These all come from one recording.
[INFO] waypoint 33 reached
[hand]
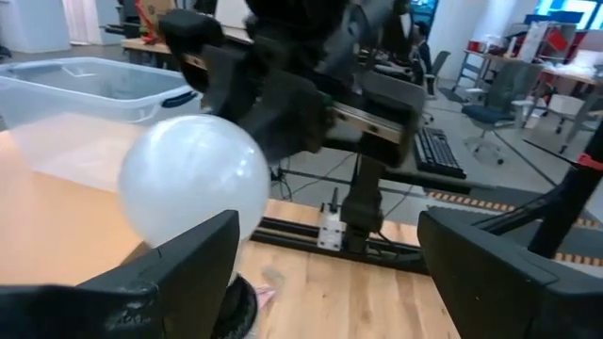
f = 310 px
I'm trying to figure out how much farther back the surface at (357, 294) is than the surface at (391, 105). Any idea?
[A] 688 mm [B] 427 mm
B

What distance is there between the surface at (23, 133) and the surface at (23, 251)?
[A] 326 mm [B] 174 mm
A

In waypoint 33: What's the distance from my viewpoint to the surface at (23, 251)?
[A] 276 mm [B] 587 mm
B

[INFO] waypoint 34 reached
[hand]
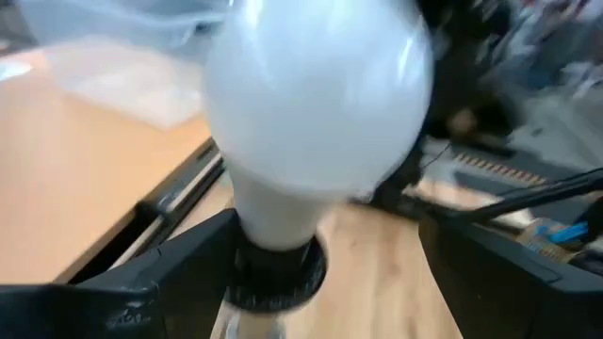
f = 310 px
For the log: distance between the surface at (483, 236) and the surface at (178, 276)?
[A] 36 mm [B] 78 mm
B

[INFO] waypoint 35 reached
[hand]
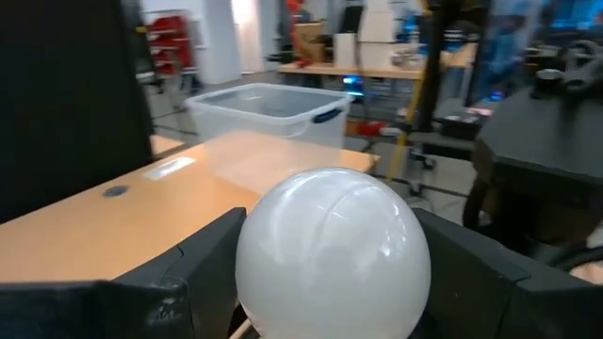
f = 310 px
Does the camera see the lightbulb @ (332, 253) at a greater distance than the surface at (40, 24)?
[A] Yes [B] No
B

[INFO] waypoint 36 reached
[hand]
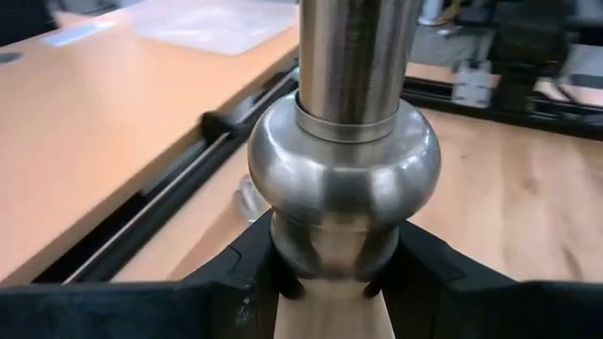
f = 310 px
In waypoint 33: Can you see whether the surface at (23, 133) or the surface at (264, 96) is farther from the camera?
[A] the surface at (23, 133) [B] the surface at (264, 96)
A

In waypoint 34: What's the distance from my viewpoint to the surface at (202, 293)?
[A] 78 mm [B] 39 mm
A

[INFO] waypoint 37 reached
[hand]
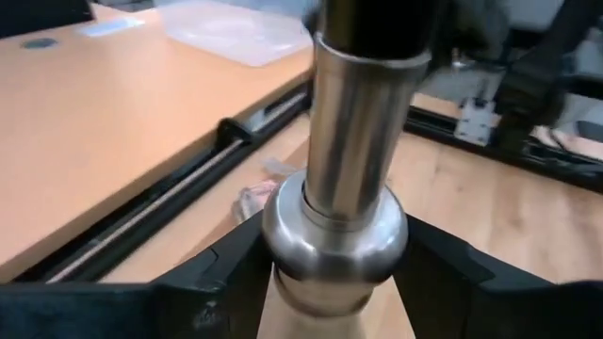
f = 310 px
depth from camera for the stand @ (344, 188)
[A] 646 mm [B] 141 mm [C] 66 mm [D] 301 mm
C

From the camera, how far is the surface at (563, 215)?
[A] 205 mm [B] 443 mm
B

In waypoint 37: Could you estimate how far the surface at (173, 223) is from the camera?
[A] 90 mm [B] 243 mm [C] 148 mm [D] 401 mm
D

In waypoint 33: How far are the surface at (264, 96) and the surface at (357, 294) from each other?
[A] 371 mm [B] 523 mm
B

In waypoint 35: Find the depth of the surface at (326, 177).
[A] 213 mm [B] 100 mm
B

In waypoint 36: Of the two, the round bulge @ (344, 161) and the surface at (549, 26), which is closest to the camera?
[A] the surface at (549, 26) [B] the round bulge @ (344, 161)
B

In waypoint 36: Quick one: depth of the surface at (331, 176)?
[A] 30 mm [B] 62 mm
B

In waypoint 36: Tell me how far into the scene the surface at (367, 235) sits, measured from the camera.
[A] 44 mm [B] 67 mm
B

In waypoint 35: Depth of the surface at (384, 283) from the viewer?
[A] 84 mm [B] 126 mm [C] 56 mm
A

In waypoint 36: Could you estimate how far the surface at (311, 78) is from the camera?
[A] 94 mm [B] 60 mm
B

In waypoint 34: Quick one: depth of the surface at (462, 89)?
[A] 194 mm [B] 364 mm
A

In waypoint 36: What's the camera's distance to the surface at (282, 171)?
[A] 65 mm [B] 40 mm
A

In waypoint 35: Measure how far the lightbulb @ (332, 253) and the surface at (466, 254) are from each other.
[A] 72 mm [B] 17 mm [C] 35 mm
C

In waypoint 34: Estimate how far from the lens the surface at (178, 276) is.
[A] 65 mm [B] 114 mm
A

